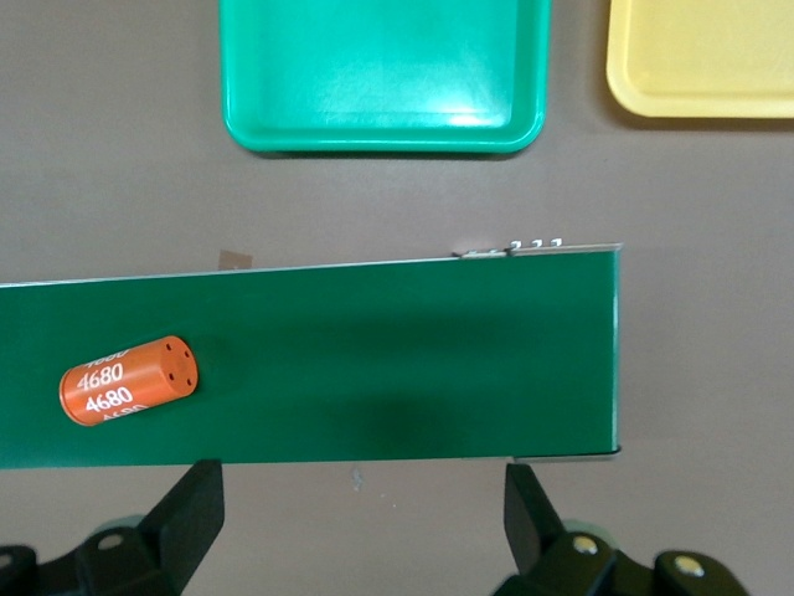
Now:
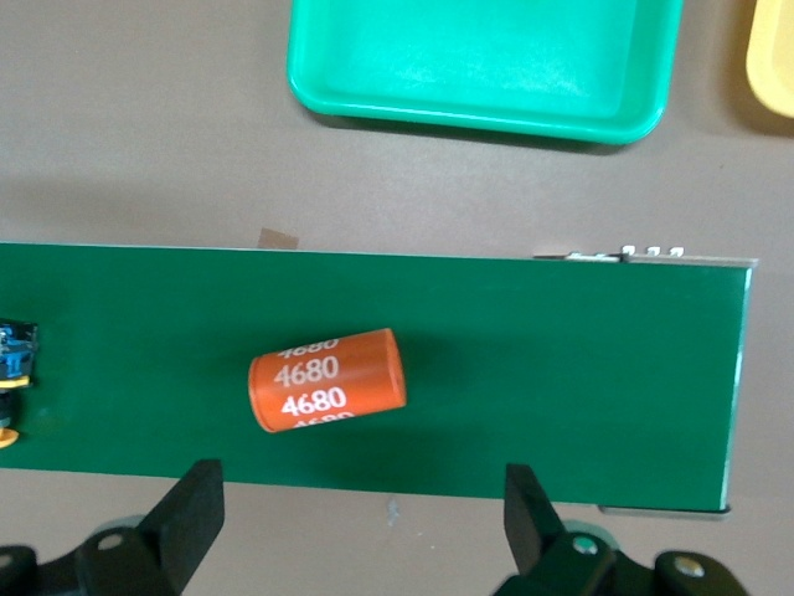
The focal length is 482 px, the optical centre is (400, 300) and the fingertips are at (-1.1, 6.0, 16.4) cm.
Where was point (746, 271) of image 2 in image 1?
[613, 254]
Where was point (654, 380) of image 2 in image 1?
[546, 350]
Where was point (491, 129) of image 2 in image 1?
[401, 150]
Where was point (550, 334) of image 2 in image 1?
[455, 320]
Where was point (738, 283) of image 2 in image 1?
[607, 265]
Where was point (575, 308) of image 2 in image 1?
[473, 297]
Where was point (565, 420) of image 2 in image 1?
[478, 388]
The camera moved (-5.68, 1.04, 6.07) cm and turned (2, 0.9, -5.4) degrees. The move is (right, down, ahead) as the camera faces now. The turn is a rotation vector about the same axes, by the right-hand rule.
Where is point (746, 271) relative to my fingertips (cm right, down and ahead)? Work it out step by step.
In image 1: (613, 254)
Lens distortion: small
Corrected for the turn = (613, 254) rotated by (-2, -0.9, 5.4) degrees = (606, 291)
Shift in x = 606 - 746 = -140 px
Pixels from centre = 606 - 400 = 206 px
Depth = (focal length · move right - pixels from centre · move ahead) / shift = (482 · (-5.68) - 206 · 6.07) / (-140) = (-2737.76 - 1250.42) / (-140) = -3988.18 / (-140) = 28.5 cm
Right of the camera ≈ 20.7 cm
Down from the camera ≈ -1.7 cm
From the fingertips = (right, down, depth) - fingertips = (20.7, -1.7, 28.5) - (-1.1, 6.0, 16.4) = (21.8, -7.7, 12.1) cm
Between the fingers? no
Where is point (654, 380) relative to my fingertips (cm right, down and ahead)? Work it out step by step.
In image 1: (546, 350)
Lens distortion: small
Corrected for the turn = (546, 350) rotated by (-2, -0.9, 5.4) degrees = (532, 380)
Shift in x = 532 - 654 = -122 px
Pixels from centre = 532 - 400 = 132 px
Depth = (focal length · move right - pixels from centre · move ahead) / shift = (482 · (-5.68) - 132 · 6.07) / (-122) = (-2737.76 - 801.24) / (-122) = -3539 / (-122) = 29.0 cm
Right of the camera = (x - centre x) · depth / focal length = (654 - 400) · 29.0 / 482 = 15.3 cm
Down from the camera = (y - centre y) · depth / focal length = (380 - 300) · 29.0 / 482 = 4.8 cm
From the fingertips = (right, down, depth) - fingertips = (15.3, 4.8, 29.0) - (-1.1, 6.0, 16.4) = (16.4, -1.2, 12.6) cm
Between the fingers? no
